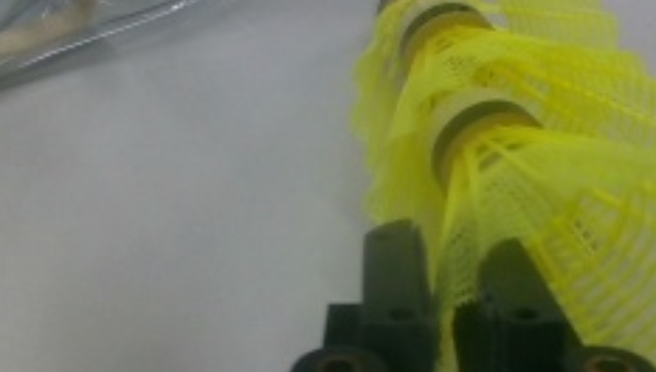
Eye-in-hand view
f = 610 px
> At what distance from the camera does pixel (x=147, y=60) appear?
0.222 metres
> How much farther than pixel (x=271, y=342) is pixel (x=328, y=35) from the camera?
0.072 metres
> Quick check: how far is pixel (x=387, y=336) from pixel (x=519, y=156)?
0.042 metres
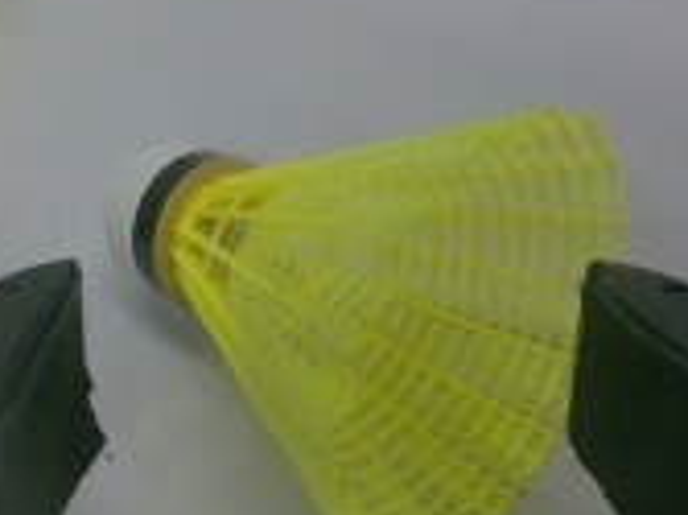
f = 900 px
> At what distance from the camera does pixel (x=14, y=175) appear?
0.182 metres
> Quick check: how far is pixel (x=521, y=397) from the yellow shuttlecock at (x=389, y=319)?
0.025 metres
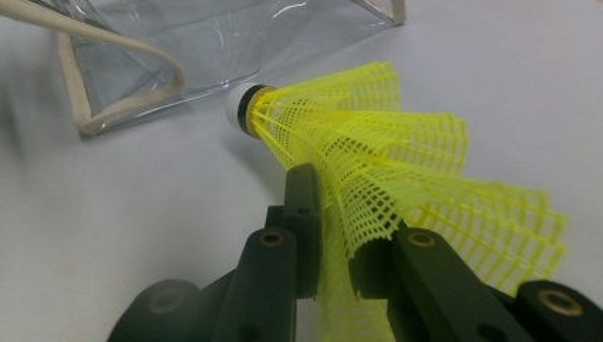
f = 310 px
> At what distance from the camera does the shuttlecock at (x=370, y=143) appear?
0.101 metres
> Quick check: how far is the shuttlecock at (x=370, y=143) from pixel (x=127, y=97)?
0.163 metres
